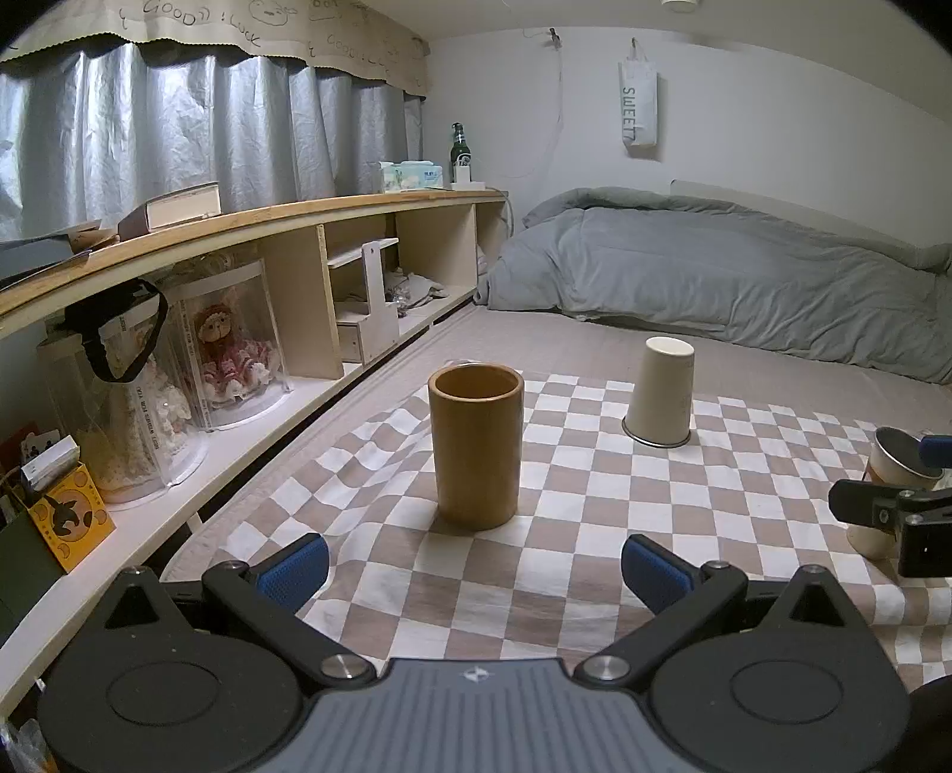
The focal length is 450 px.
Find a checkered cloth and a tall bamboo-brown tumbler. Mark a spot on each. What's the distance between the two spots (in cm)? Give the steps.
Checkered cloth: at (536, 586), depth: about 31.5 cm
Tall bamboo-brown tumbler: at (481, 409), depth: about 30.4 cm
Offset in the image plane: about 13.7 cm
Depth offset = 31.5 - 30.4 = 1.1 cm
Distance = sqrt(offset in the image plane^2 + depth offset^2) = sqrt(13.7^2 + 1.1^2) = 13.7 cm
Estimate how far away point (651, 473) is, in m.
0.42
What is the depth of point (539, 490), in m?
0.40
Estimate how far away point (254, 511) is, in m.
0.39
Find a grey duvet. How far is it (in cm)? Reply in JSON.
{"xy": [719, 269], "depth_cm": 99.2}
